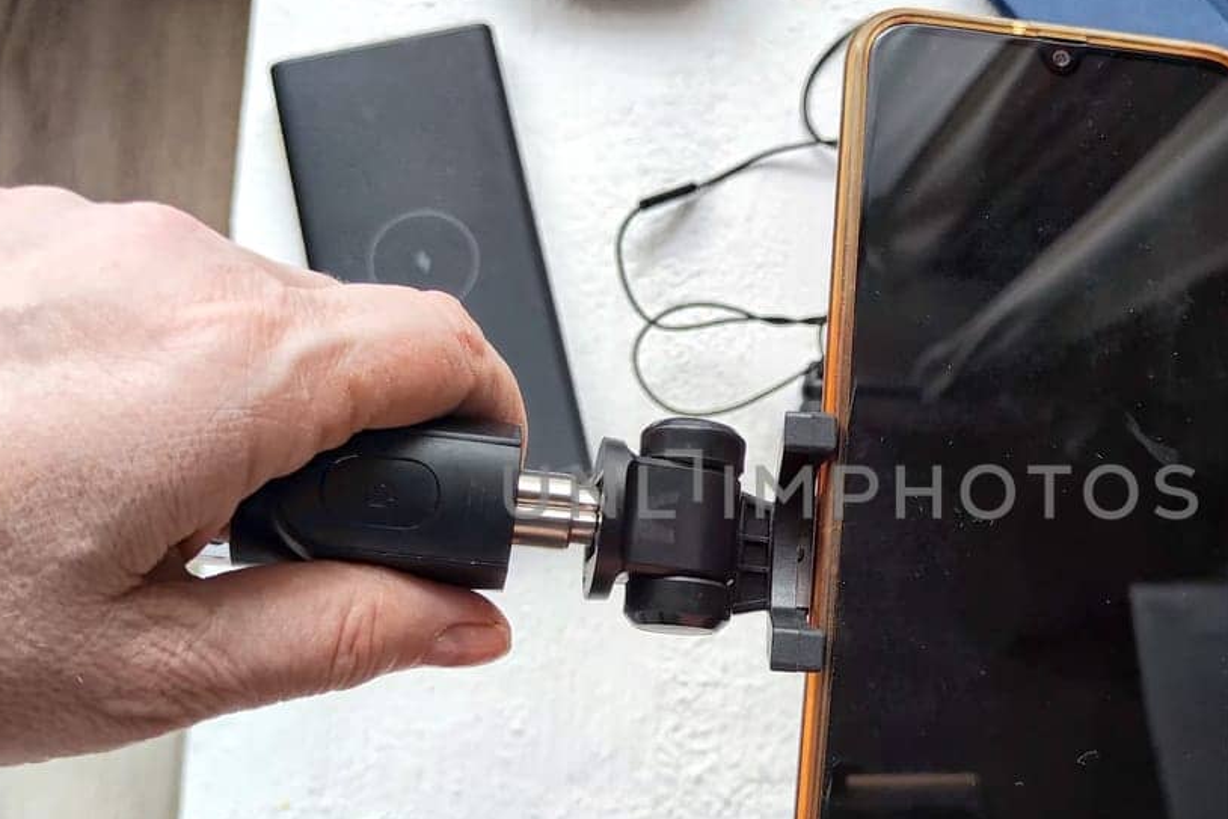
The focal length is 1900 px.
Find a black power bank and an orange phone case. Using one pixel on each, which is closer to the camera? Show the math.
Black power bank: at (430, 201), depth ≈ 44.9 cm
Orange phone case: at (845, 391), depth ≈ 36.7 cm
Comparison: 36.7 < 44.9
Closer: orange phone case
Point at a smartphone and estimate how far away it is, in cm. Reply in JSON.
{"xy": [1034, 475], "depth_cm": 37.3}
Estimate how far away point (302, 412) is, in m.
0.34
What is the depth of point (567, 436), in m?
0.44
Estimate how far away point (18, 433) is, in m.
0.33
